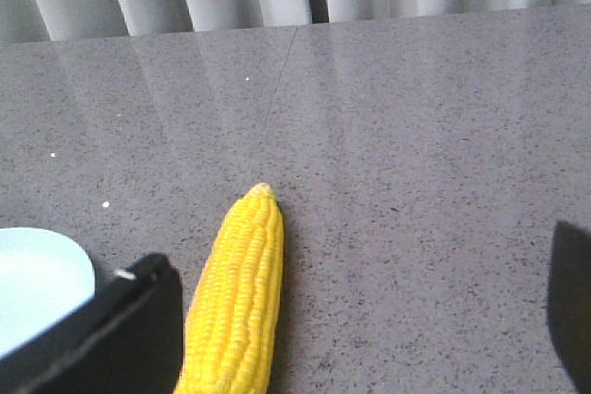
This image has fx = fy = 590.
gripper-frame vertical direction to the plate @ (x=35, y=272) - down
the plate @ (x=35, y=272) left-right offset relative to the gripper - left by 22.9 cm
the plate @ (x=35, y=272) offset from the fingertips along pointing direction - 25.3 cm
